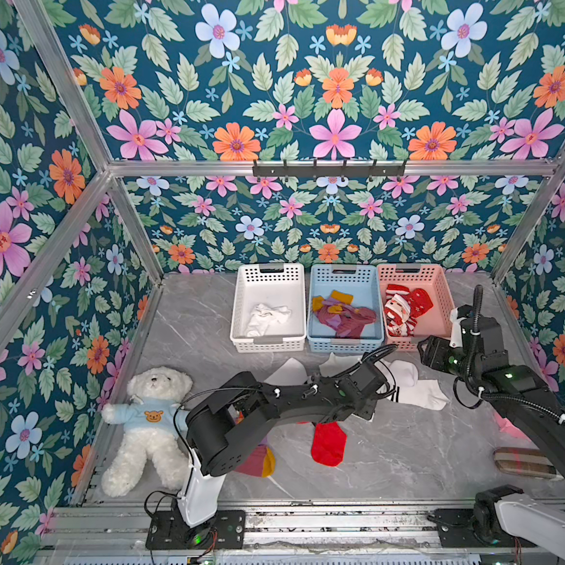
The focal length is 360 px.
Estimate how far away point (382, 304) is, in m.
1.034
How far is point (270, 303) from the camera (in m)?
1.134
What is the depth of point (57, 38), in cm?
73.9
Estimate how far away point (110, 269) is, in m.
1.007
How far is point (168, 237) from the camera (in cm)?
113.9
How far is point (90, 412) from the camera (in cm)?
91.5
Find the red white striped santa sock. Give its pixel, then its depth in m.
(400, 321), 1.008 m
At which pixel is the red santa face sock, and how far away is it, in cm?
(420, 302), 113.6 cm
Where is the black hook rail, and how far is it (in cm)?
(285, 172), 93.4 cm
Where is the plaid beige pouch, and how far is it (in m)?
(508, 460), 0.809 m
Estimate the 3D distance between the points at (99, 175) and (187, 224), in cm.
25.7
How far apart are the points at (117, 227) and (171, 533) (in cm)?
81.3
